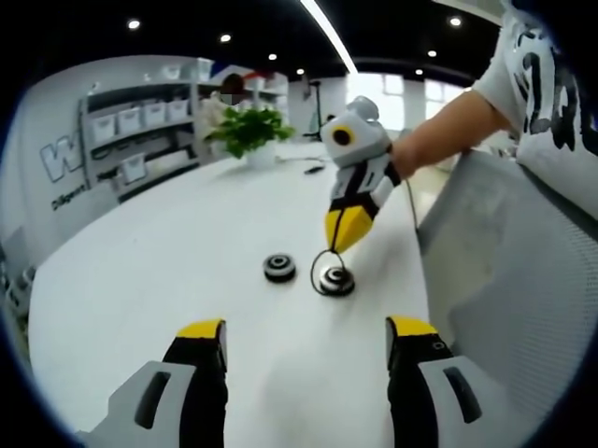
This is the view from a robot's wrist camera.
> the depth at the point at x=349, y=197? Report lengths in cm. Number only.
21.6
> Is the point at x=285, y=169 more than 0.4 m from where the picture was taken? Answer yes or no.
yes
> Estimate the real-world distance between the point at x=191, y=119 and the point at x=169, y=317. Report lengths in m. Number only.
2.551
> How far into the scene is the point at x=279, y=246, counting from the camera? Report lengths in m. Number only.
0.321
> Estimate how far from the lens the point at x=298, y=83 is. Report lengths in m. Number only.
3.962
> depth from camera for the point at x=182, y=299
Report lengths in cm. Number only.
22.0
